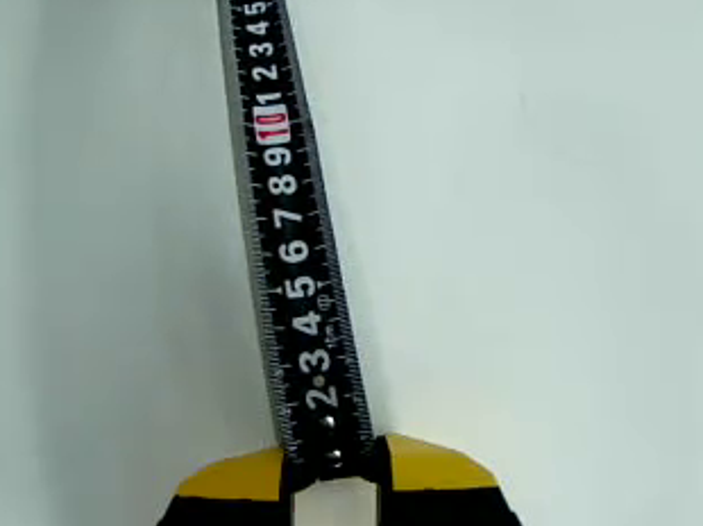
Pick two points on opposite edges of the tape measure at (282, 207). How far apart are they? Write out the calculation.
True size ≈ 2.4 cm
Edge pixels: (243, 216), (326, 199)
Apparent size = √((326 - 243)² + (216 - 199)²) = 85 px
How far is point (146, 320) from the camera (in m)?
0.136
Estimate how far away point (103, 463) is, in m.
0.124
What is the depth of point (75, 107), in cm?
15.9
